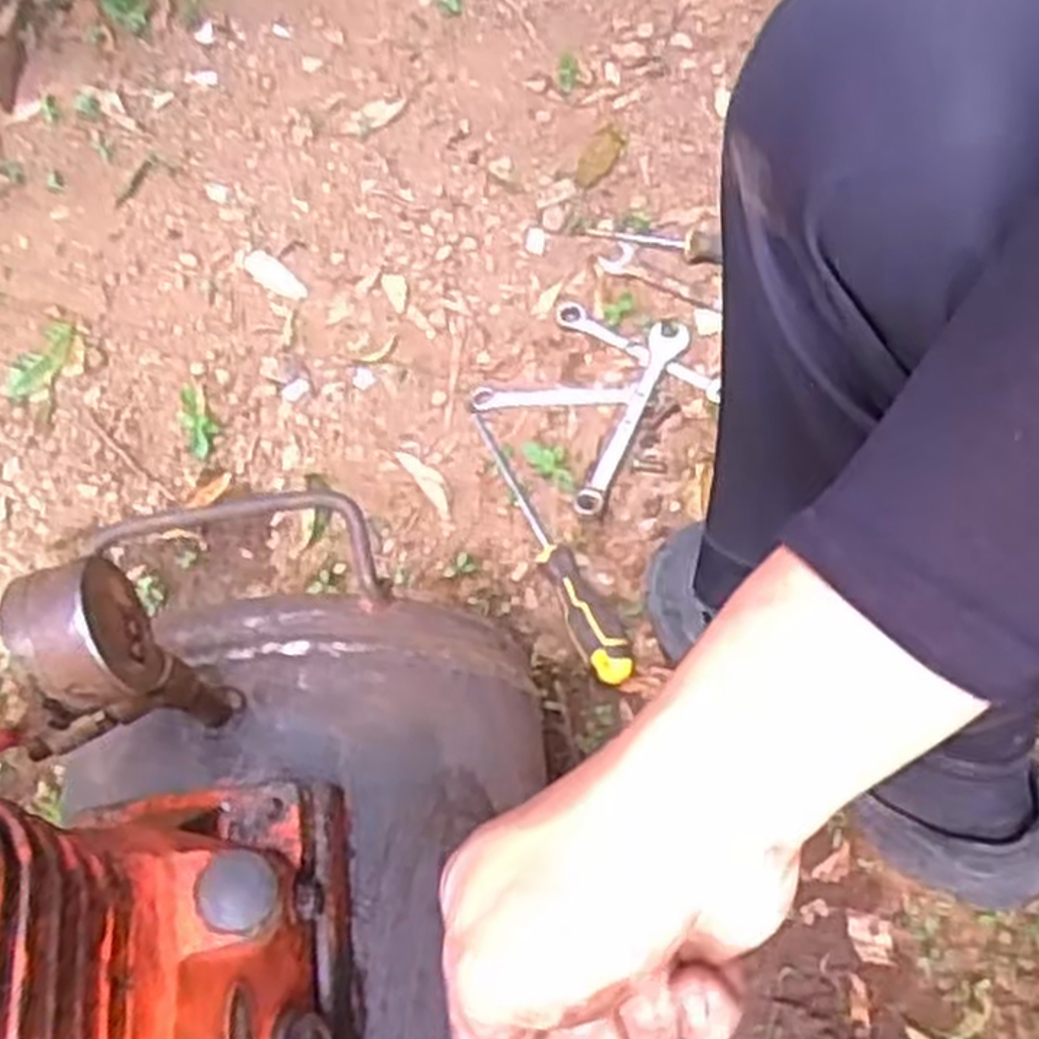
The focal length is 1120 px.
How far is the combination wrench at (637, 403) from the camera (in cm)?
85.3
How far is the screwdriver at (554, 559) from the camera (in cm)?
80.8
